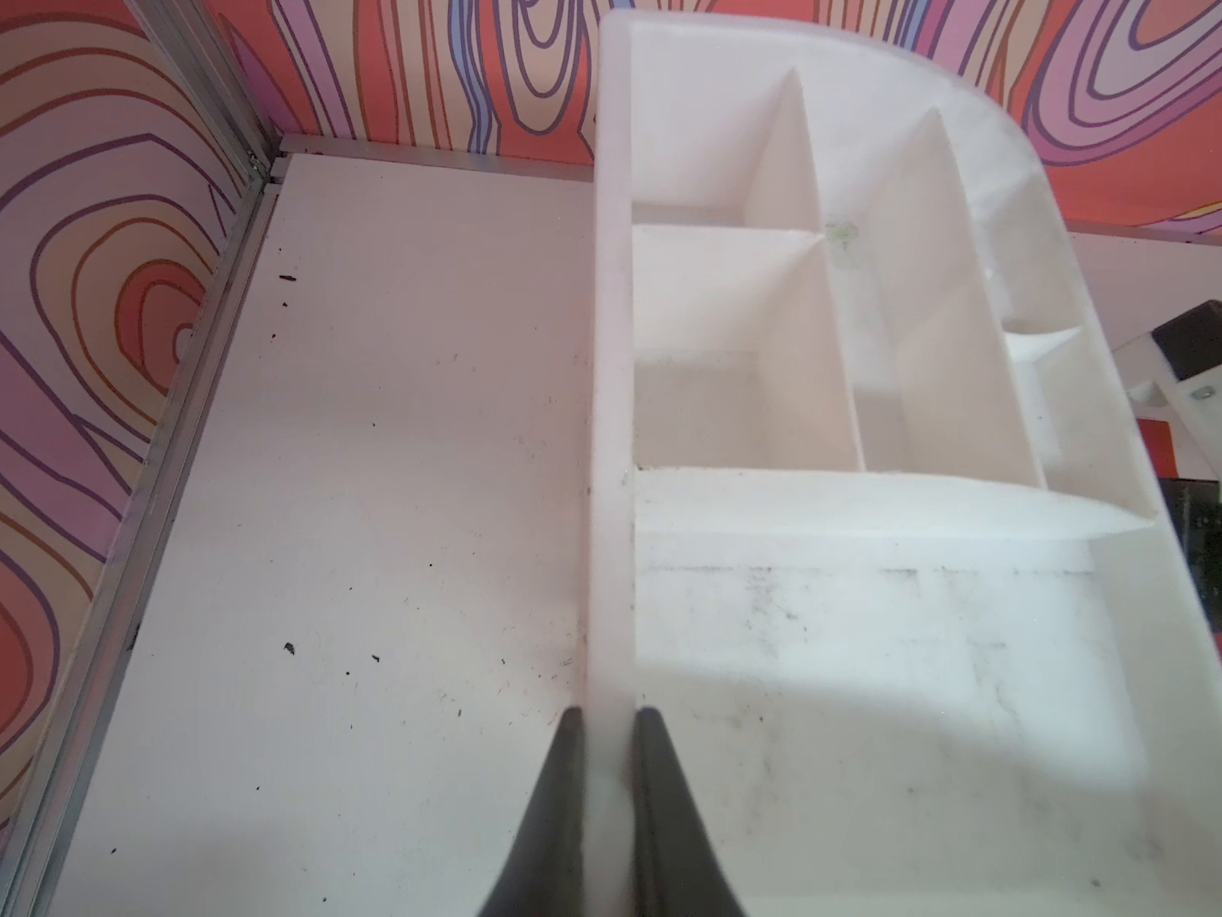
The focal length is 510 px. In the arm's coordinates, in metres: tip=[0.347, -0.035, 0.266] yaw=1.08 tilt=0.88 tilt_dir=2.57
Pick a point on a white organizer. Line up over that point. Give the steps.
White organizer: pixel (896, 606)
Going straight down, the gripper lands at: (607, 740)
Offset right in the picture: about 0.092 m
Offset up in the picture: about 0.029 m
Picture right, in the arm's axes = (cos(yaw), sin(yaw)) = (cos(1.08), sin(1.08)) = (0.471, 0.882)
Picture up, in the arm's axes = (-sin(yaw), cos(yaw)) = (-0.882, 0.471)
Move = offset right * picture right + offset up * picture up = 0.092 * (0.471, 0.882) + 0.029 * (-0.882, 0.471) = (0.018, 0.095) m
Target = tip + move = (0.347, -0.035) + (0.018, 0.095) = (0.365, 0.060) m
Length of the move = sqrt(0.018^2 + 0.095^2) = 0.097 m
Lined up to begin with (within 0.02 m)? 0.097 >= 0.02, so no
